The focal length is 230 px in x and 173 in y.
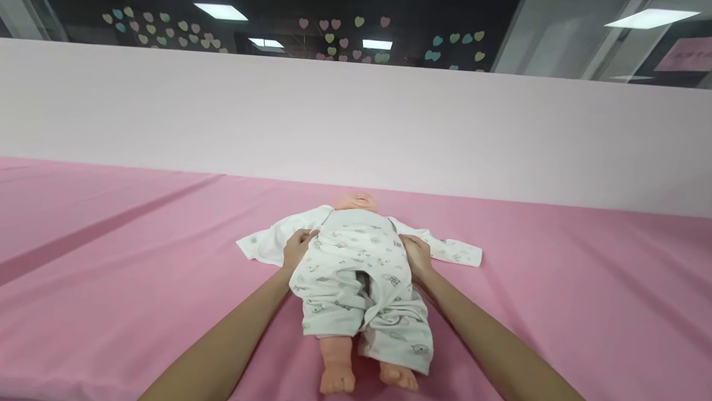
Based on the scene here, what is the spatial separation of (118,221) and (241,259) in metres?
0.31

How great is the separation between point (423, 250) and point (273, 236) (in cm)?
29.0

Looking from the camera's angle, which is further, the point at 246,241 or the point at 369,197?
the point at 369,197

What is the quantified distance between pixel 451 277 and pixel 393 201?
0.38 meters

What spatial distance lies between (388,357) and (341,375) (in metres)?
0.06

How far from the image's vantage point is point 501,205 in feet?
2.67

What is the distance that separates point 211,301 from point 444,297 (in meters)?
0.35

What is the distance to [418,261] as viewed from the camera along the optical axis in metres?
0.39

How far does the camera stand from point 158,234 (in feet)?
1.48

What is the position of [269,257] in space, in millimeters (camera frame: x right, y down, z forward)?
(-166, 145, 427)

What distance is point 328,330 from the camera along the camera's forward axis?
0.25 metres

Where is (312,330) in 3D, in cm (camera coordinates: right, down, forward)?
(-5.1, 20.1, 25.4)

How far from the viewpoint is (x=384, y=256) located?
0.36 meters

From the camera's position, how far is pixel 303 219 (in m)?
0.48

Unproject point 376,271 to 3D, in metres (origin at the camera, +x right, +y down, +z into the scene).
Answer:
(0.029, 0.134, 0.323)

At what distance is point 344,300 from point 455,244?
0.34 metres

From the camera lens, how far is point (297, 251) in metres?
0.37

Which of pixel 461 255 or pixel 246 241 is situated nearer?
pixel 246 241

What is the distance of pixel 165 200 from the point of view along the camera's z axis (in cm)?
58.7

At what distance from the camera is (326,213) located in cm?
48.9
